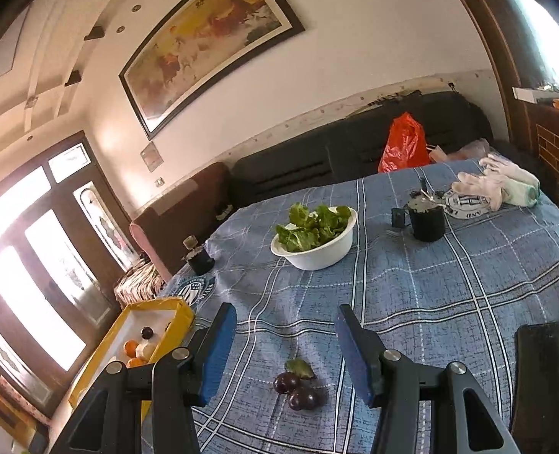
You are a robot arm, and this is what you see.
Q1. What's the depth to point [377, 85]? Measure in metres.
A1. It's about 1.263 metres away.

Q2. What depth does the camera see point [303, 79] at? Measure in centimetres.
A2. About 143.0 centimetres.

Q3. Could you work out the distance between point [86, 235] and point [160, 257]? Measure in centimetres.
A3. Estimated: 208.2 centimetres.

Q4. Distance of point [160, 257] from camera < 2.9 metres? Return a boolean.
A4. true

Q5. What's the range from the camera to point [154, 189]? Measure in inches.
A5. 102.4 inches or so.

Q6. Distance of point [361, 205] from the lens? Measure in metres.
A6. Maybe 0.485 metres.

